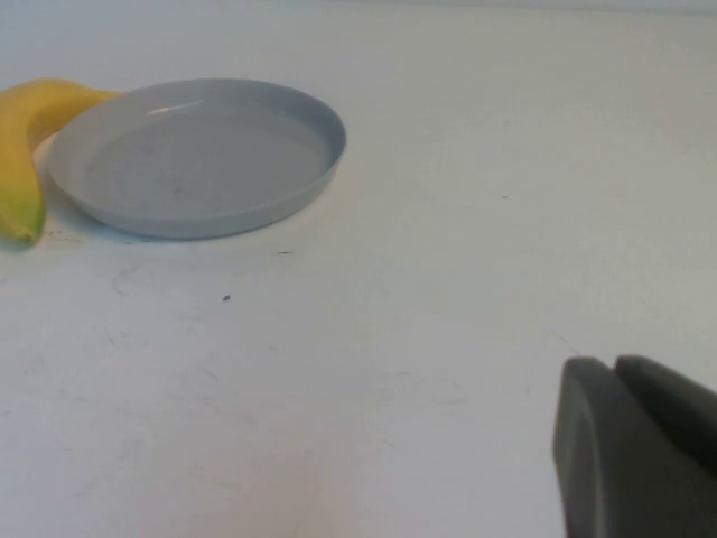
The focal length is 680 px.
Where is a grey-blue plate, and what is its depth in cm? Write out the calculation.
Pixel: (196, 157)
Endpoints: (50, 174), (346, 144)
Size in pixels = √((346 − 50)² + (174 − 144)²) = 298 px
Physical size ≈ 18.1 cm
Distance from the camera = focal length × physical size ÷ size in pixels = 680 × 18.1 ÷ 298 = 41.3 cm
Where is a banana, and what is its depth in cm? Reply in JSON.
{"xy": [28, 146], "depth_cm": 40.5}
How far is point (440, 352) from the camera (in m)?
0.32
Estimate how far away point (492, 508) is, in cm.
25.6
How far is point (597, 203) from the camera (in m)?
0.43
